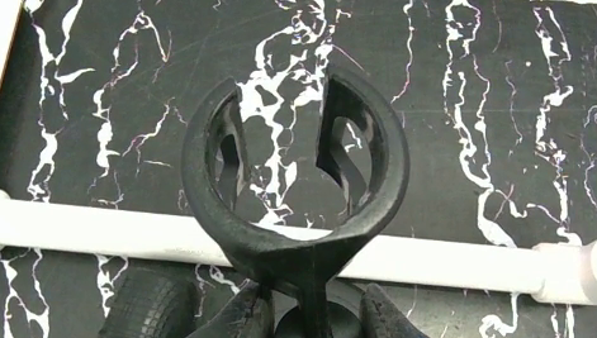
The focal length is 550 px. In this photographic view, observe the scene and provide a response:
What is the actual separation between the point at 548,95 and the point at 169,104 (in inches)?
9.67

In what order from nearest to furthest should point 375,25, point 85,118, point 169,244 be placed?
point 169,244 → point 85,118 → point 375,25

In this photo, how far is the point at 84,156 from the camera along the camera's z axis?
1.112 feet

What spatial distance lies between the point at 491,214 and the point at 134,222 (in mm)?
207

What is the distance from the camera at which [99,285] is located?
310mm

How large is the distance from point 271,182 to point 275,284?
0.226 metres

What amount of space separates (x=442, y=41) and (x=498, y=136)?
7.6 cm

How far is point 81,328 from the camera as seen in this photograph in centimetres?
30.1

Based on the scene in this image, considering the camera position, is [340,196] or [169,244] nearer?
[169,244]

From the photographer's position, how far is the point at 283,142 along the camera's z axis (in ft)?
1.129

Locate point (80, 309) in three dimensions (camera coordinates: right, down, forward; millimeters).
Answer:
(-121, 79, 305)

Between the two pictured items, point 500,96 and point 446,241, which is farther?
point 500,96

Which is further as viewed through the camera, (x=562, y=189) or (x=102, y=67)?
(x=102, y=67)

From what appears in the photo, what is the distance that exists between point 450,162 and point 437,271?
0.080 metres

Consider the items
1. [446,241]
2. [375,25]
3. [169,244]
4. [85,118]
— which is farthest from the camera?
[375,25]

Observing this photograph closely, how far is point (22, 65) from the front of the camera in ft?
1.185

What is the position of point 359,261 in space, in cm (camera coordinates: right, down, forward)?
(3.3, 5.0, 29.3)

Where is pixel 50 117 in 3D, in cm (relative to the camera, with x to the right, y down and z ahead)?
(-15.2, -3.1, 34.8)

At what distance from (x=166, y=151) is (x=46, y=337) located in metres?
0.126

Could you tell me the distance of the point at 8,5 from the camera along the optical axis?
1.153 feet

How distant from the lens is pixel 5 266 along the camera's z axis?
12.32 inches

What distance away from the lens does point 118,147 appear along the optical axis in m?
0.341

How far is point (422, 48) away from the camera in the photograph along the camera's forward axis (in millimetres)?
371
